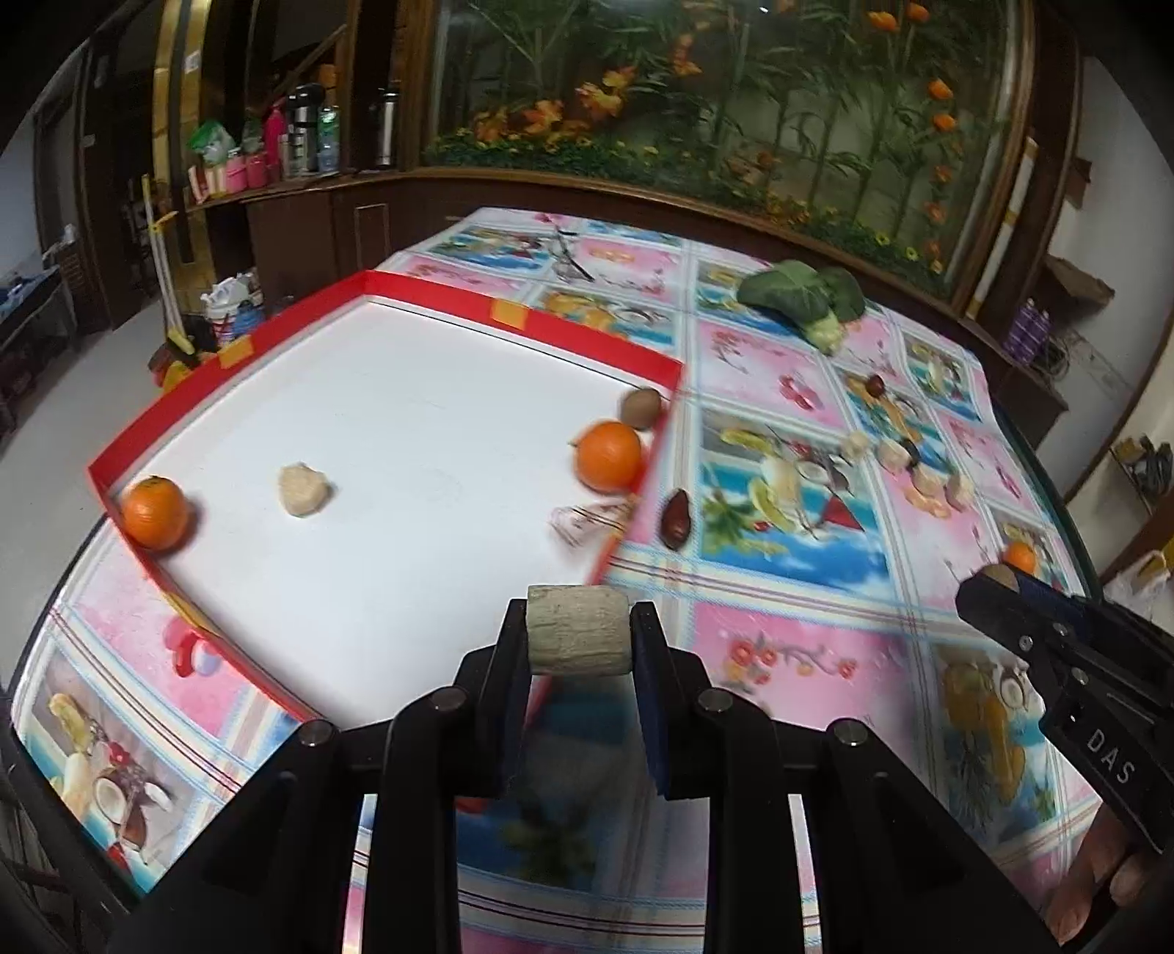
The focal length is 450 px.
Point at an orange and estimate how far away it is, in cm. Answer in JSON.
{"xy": [609, 455], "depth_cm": 19.5}
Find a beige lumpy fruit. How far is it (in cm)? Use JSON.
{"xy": [303, 488], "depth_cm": 16.4}
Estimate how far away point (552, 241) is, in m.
0.462
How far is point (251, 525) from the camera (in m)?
0.160
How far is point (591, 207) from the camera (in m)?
1.029
